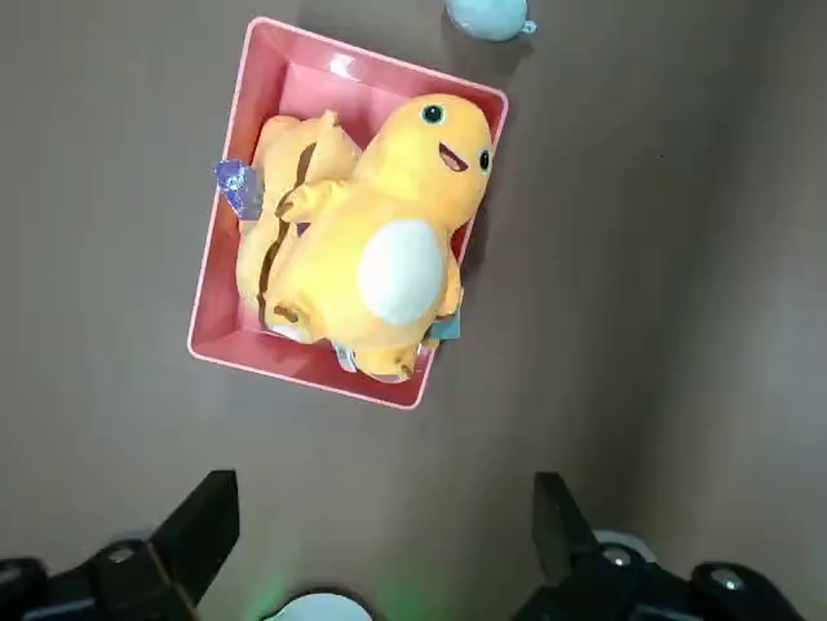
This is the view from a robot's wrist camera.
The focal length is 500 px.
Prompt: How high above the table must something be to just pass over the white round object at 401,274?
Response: 0.202 m

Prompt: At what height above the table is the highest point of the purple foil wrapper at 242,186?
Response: 0.128 m

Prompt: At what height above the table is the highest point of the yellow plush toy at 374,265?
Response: 0.202 m

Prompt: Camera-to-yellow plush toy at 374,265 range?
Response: 0.386 m

